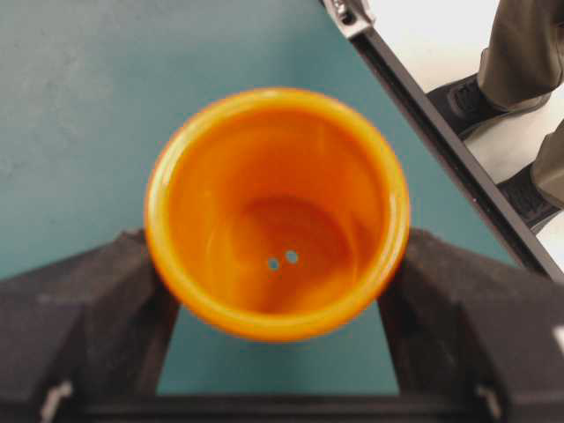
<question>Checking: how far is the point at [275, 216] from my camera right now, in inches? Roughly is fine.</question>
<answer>~7 in</answer>
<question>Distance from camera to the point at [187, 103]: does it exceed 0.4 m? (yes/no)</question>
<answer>No</answer>
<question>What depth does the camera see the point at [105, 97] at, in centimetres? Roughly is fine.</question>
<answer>~23 cm</answer>
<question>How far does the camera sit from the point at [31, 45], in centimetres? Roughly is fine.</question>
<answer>~23 cm</answer>
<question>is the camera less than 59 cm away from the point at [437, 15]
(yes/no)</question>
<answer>No</answer>
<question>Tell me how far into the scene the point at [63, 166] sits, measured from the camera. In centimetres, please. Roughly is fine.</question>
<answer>~22 cm</answer>
